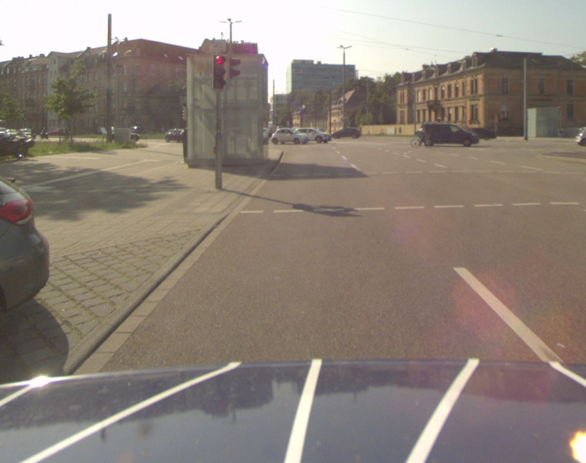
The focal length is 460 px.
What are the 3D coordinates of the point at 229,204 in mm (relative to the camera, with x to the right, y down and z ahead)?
(-1321, -610, 9999)

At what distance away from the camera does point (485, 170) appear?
617 inches

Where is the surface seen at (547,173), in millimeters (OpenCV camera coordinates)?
(8324, -1879, 14664)

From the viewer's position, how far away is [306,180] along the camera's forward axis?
13626 mm

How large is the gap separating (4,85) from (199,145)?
1093 cm

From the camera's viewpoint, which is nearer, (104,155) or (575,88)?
(104,155)

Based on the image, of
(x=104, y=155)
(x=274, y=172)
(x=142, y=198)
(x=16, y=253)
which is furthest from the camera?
(x=104, y=155)

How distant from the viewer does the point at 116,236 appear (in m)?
7.46

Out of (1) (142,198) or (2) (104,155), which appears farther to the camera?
(2) (104,155)

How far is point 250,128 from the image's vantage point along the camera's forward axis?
1979 cm

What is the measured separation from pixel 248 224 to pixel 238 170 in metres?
8.73

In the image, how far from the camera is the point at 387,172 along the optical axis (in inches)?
611

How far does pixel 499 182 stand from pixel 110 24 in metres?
32.3

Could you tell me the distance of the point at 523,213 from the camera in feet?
26.4

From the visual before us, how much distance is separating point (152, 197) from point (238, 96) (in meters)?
6.93

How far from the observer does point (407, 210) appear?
28.6 ft

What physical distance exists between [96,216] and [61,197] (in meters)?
3.27

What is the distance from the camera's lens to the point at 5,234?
3.59 metres

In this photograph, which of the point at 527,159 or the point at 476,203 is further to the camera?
the point at 527,159

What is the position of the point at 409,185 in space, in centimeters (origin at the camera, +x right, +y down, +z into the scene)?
(306, -121, 1194)

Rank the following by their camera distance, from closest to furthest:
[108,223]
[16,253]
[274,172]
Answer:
[16,253] < [108,223] < [274,172]

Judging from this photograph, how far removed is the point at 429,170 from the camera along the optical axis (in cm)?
1566

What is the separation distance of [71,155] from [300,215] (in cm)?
1946
